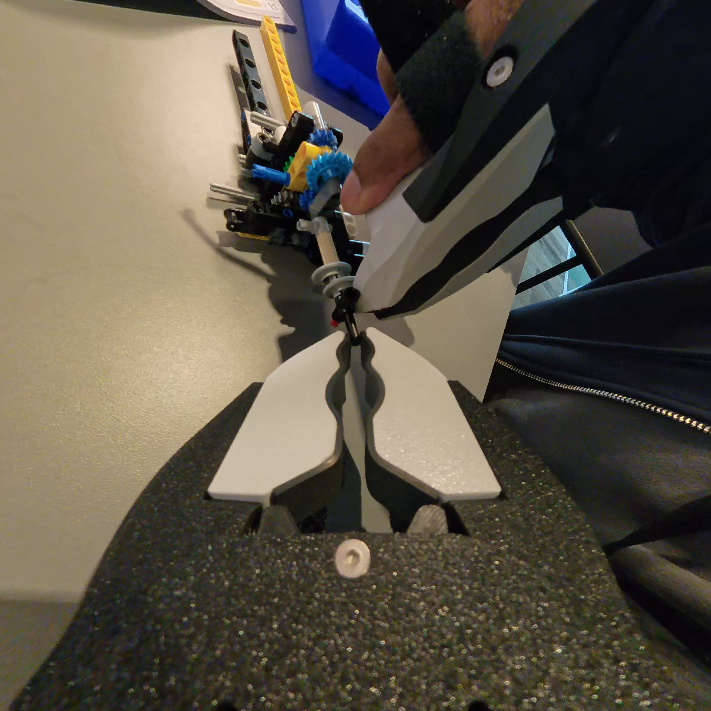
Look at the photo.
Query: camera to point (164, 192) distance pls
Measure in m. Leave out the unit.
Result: 0.142
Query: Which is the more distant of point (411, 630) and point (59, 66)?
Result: point (59, 66)
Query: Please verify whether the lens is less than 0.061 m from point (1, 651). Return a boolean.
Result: False
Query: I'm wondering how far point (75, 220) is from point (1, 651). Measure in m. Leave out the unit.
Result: 0.138
